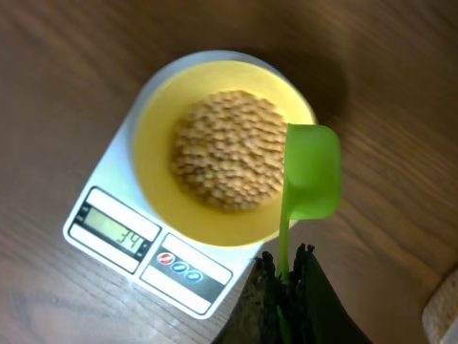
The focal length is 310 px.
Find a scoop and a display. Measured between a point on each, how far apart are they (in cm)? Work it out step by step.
Scoop: at (312, 156), depth ≈ 11.7 cm
Display: at (102, 224), depth ≈ 26.4 cm
Difference across the image ≈ 17.1 cm
Depth difference = 26.4 - 11.7 = 14.7 cm
Straight-line distance = √(difference across the image² + depth difference²) = √(17.1² + 14.7²) = 22.5 cm
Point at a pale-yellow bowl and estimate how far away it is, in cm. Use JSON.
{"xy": [215, 228], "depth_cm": 21.9}
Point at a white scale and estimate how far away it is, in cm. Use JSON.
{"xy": [189, 271], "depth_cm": 27.1}
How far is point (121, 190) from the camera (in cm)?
25.7
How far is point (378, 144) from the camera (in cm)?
28.3
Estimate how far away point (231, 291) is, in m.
0.296
